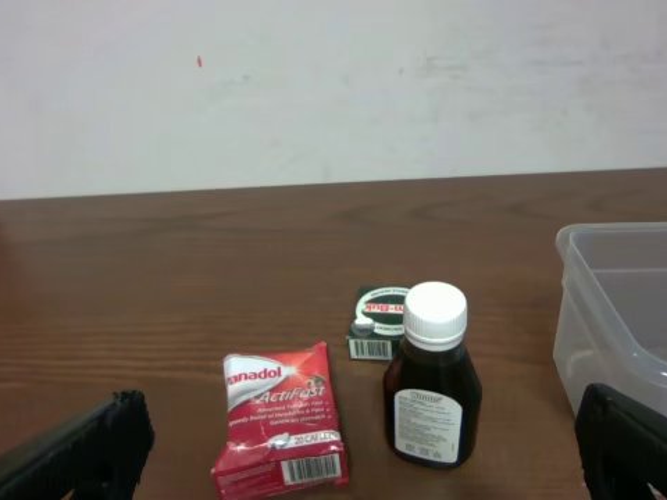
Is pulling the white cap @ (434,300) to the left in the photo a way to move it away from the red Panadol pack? no
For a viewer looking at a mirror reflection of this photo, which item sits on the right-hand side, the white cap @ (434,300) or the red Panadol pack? the red Panadol pack
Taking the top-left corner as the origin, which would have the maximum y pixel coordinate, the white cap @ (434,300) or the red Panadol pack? the red Panadol pack
